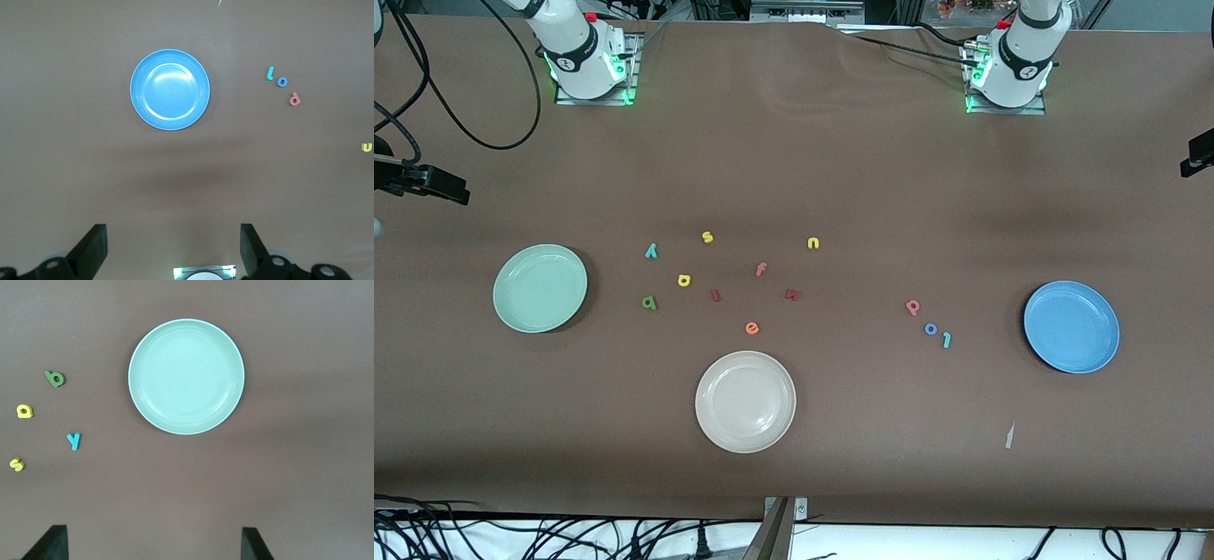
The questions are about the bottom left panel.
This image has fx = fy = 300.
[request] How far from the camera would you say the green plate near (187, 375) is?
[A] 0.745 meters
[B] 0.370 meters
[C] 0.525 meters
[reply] C
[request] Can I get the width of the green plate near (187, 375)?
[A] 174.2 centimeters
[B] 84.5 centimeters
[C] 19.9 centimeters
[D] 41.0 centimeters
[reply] C
